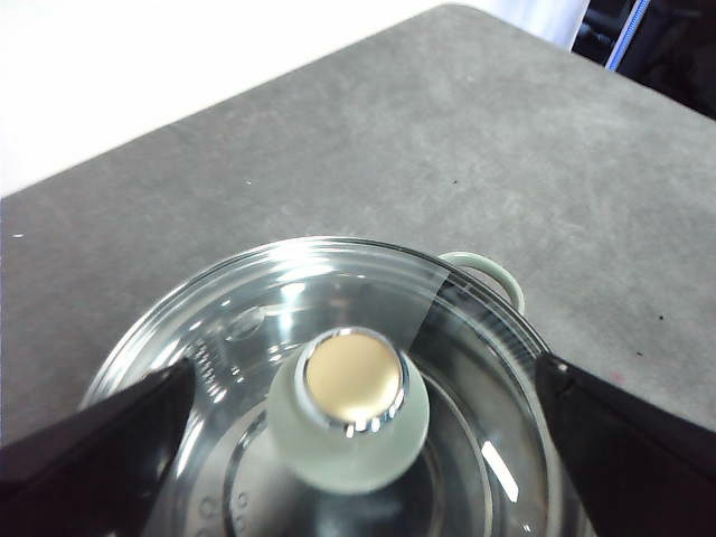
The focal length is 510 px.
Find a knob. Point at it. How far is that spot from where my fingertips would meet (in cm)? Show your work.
Where the fingertips would meet: pixel (366, 371), depth ≈ 13.3 cm
Knob: pixel (350, 405), depth ≈ 19.7 cm
Ahead = object depth - fingertip depth = 19.7 - 13.3 = 6.4 cm
Right of the fingertips ≈ -0.6 cm
Down from the fingertips ≈ 2.6 cm
Distance = √(ahead² + right² + down²) = √(6.4² + (-0.6)² + 2.6²) = 6.9 cm
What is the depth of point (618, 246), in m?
0.523
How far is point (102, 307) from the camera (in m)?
0.431
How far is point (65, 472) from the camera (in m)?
0.082
